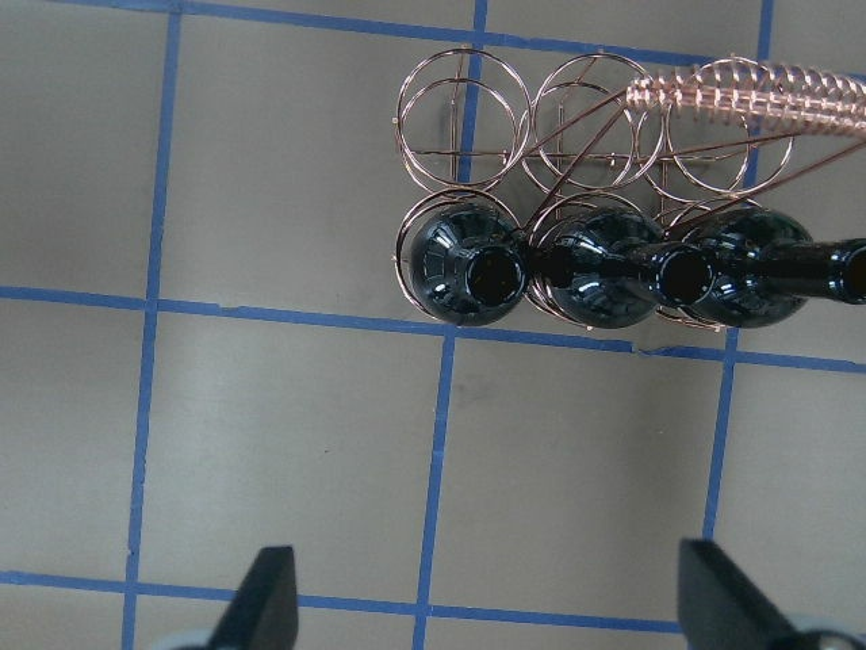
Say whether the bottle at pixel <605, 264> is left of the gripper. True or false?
False

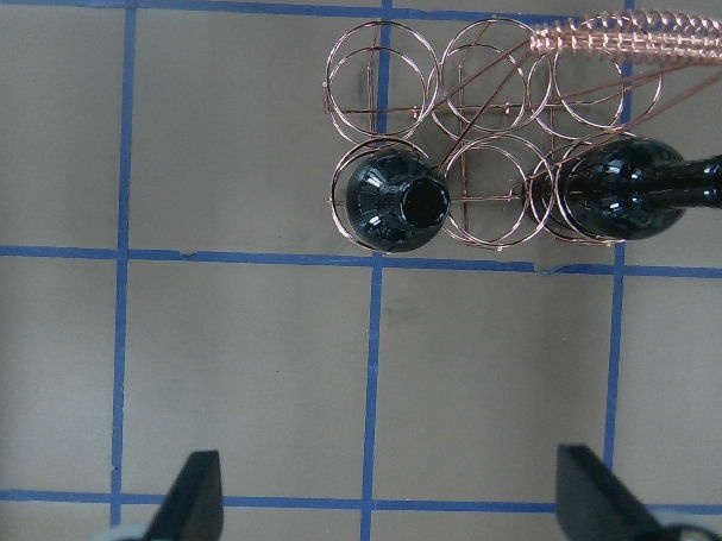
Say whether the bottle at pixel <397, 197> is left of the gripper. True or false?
False

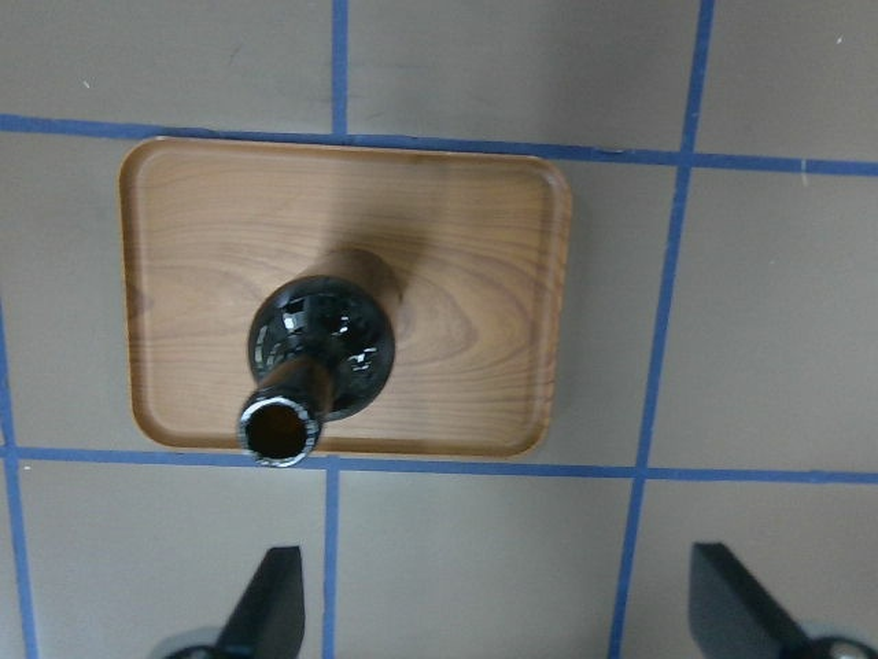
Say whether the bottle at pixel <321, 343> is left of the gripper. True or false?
True

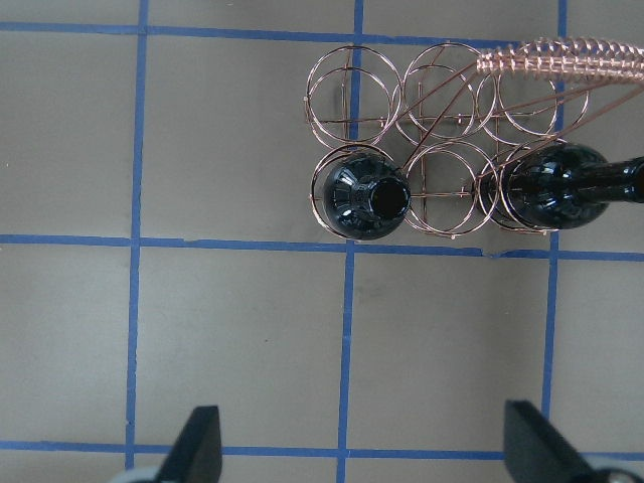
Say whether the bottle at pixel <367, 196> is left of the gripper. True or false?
False

